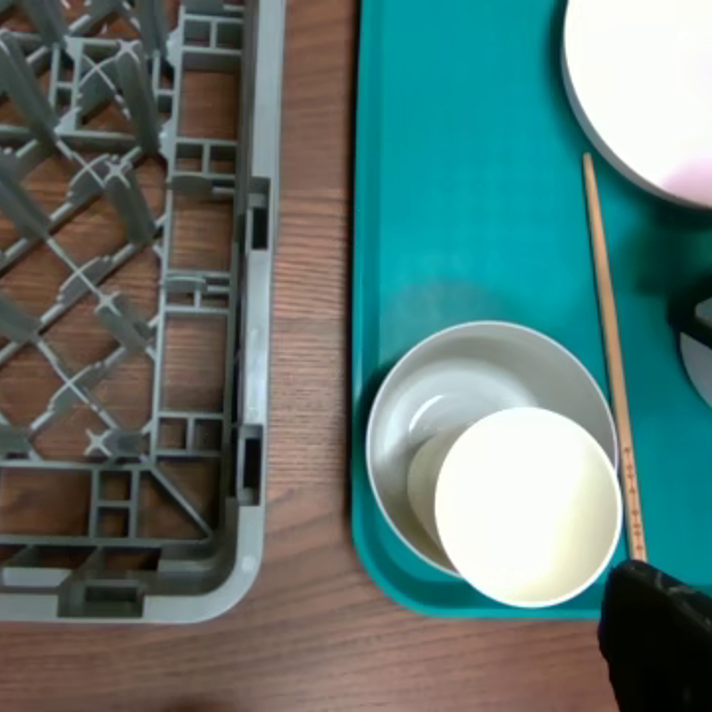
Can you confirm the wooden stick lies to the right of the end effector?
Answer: yes
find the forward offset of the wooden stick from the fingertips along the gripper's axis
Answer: 308 millimetres
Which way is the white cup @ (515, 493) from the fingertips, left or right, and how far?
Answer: right 85 millimetres
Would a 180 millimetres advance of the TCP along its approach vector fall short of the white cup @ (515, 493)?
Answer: no
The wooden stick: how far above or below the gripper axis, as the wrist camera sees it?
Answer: up 9 millimetres
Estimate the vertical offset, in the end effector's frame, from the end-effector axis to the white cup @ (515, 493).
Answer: down 86 millimetres
